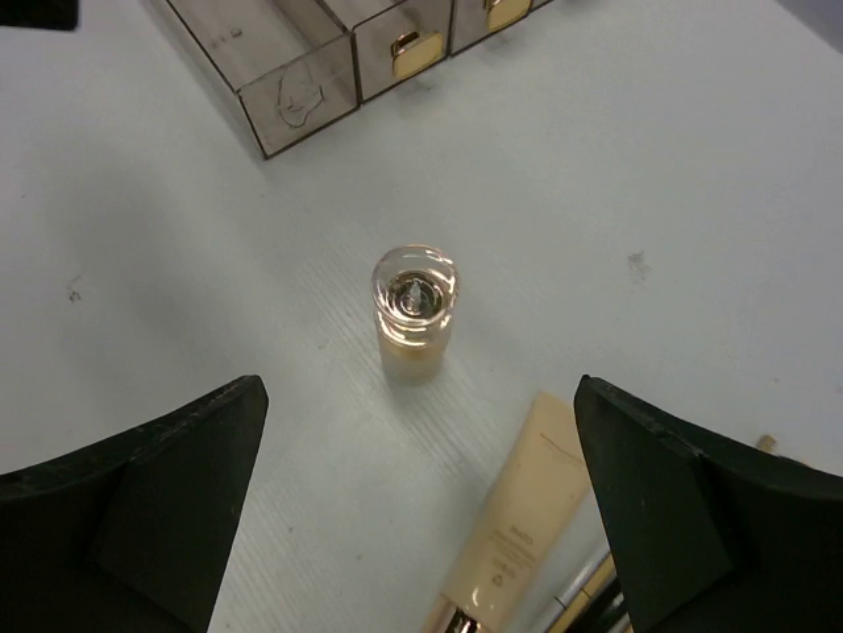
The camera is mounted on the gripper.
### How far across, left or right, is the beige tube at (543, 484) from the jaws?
right 6.6 cm

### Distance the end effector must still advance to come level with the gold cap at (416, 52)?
26.6 cm

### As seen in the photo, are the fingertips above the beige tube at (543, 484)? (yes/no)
yes

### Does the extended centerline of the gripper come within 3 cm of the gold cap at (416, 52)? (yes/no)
yes

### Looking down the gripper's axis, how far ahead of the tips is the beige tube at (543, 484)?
2.9 cm

